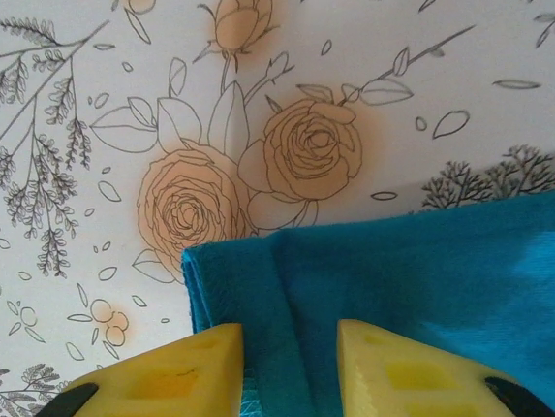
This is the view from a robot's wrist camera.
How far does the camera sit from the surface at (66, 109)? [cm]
12.4

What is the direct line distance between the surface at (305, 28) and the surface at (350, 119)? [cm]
2.5

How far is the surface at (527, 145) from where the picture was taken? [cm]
8.0

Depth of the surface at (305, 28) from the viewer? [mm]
93

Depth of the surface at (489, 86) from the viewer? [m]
0.081

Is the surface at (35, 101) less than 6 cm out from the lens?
no

